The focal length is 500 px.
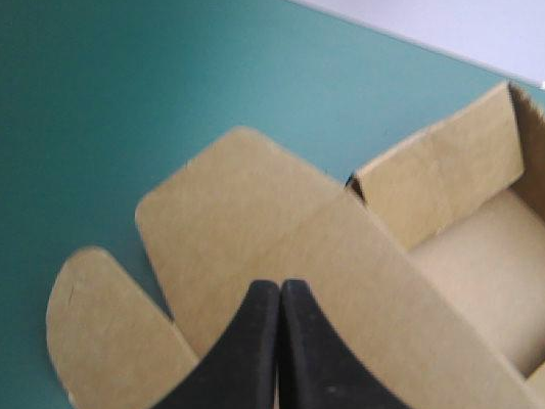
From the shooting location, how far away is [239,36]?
564 mm

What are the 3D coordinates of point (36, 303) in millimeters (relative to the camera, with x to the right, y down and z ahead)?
(-198, 82, 430)

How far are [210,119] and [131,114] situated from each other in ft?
0.261

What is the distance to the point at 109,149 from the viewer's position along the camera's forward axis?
0.493m

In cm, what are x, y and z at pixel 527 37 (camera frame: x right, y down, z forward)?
(31.3, -20.6, 61.9)

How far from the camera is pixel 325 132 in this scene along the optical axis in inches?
20.80

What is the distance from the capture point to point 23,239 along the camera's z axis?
1.477ft

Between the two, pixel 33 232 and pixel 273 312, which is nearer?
pixel 273 312

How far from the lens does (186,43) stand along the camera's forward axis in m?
0.554

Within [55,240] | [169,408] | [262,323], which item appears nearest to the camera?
[169,408]

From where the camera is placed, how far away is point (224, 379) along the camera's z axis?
0.257ft

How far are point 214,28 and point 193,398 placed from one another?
1.787 feet

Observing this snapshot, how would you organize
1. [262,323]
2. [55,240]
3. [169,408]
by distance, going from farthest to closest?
[55,240]
[262,323]
[169,408]

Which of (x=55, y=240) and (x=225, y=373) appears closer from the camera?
(x=225, y=373)

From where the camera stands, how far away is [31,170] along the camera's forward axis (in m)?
0.476

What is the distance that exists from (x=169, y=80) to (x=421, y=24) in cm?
31.3

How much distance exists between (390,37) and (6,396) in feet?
1.712

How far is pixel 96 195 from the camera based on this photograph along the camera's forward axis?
473 millimetres

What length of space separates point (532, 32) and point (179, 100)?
1.451ft

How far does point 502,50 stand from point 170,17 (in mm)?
397

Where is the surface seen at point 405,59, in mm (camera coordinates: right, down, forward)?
(153, -167, 579)

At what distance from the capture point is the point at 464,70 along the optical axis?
0.584 meters

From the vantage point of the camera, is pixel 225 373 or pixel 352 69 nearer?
pixel 225 373
